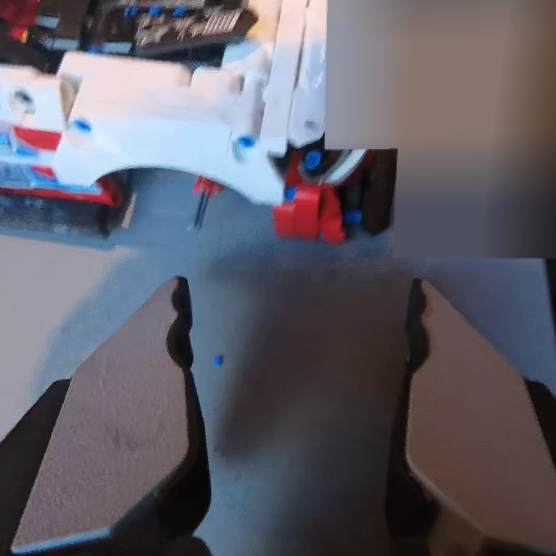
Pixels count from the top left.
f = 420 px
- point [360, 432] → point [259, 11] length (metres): 0.14
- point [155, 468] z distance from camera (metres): 0.07
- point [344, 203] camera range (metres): 0.16
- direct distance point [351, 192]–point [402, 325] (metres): 0.05
